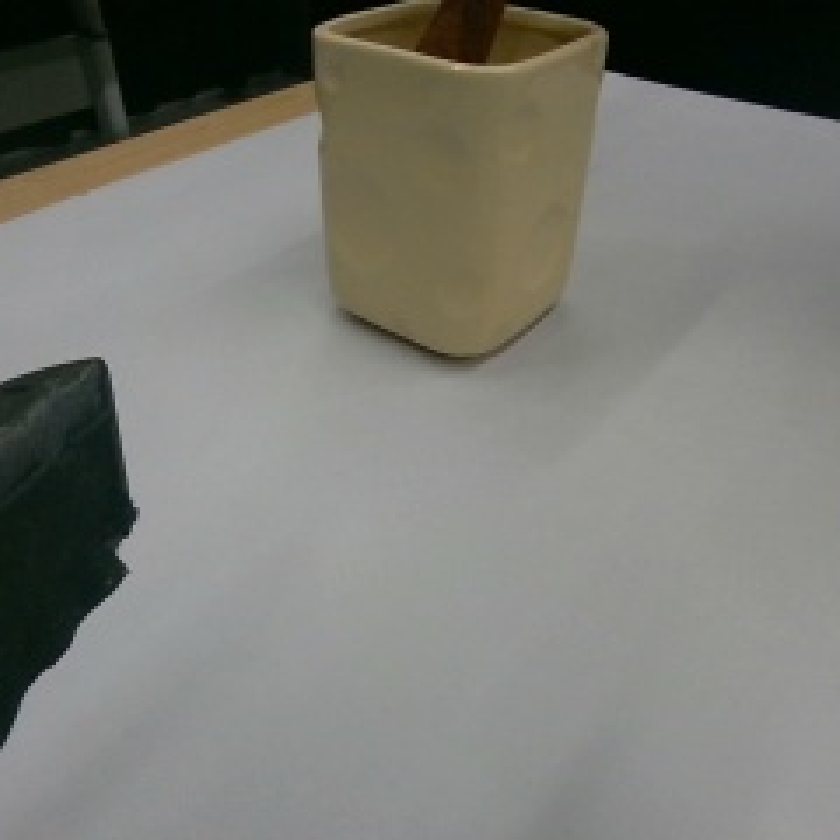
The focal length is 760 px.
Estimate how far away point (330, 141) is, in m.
0.27
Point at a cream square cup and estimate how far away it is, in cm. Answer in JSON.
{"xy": [456, 141], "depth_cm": 23.7}
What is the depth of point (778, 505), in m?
0.24
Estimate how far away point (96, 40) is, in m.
1.50
